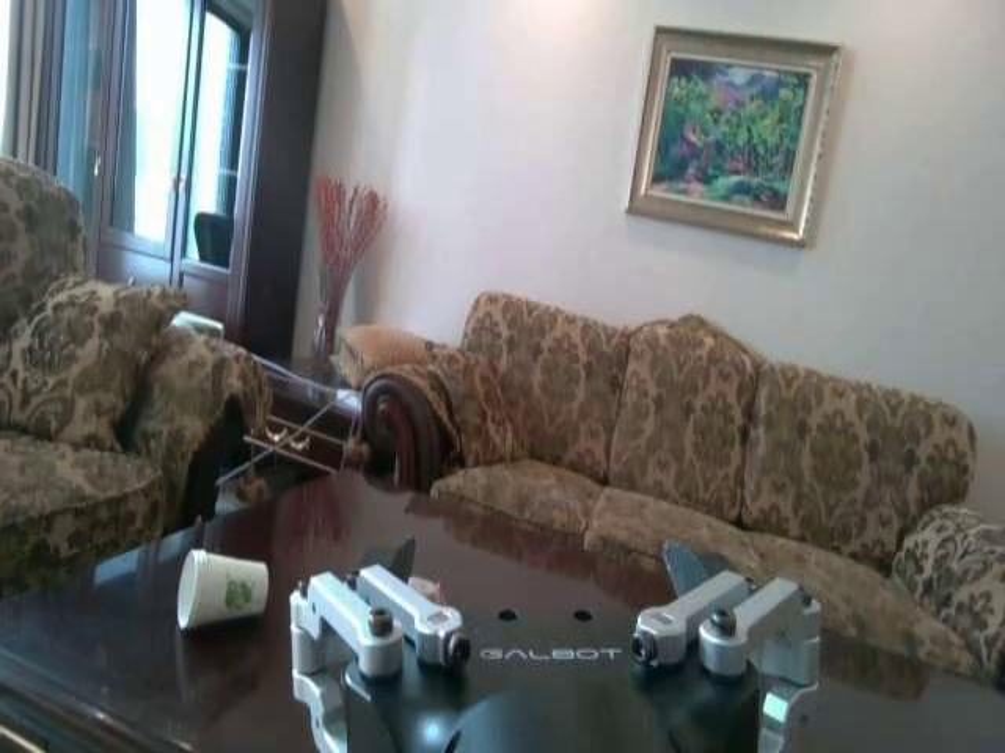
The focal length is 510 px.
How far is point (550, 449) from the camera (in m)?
2.161
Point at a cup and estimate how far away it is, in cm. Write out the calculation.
Pixel: (220, 587)
Opposite edges: (178, 589), (267, 596)
Apparent span = √((267 − 178)² + (596 − 589)²) = 89 px
Actual span ≈ 11.1 cm
Distance = focal length × actual span ÷ apparent span = 510 × 11.1 ÷ 89 = 63.6 cm
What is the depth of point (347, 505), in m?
1.139
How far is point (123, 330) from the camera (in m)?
1.324
